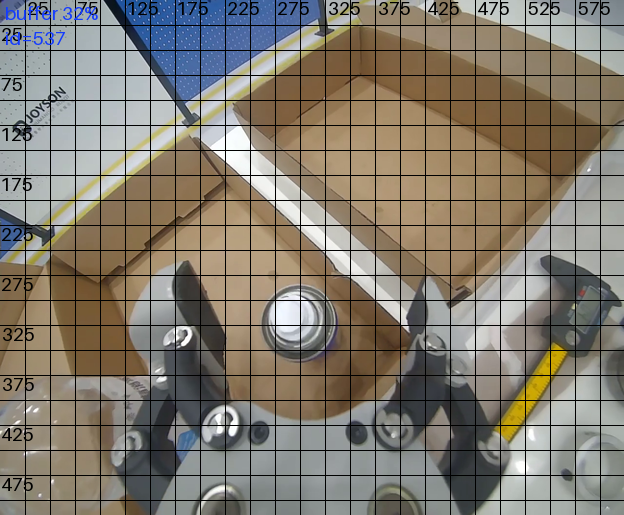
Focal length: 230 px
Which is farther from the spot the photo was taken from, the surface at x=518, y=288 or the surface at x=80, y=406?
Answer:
The surface at x=518, y=288 is further away.
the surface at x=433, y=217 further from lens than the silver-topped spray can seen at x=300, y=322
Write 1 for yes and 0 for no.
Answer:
1
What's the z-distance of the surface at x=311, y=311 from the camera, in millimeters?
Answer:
Maybe 124 mm.
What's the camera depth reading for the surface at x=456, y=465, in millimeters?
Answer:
62 mm or so.
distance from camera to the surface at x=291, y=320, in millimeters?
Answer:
I'd estimate 113 mm.
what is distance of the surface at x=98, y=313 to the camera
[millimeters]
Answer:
It's 243 mm away.
